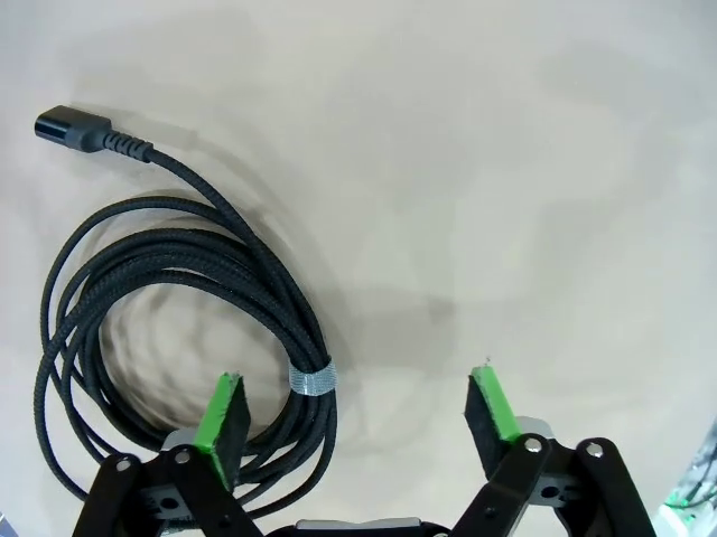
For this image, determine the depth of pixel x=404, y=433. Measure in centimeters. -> Around 17.8 centimeters.
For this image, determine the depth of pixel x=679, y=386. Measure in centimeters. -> Around 18.4 centimeters.
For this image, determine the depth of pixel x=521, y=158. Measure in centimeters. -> Around 13.7 centimeters.
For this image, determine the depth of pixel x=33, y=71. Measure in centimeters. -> Around 11.4 centimeters.
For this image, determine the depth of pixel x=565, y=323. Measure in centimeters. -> Around 16.2 centimeters.
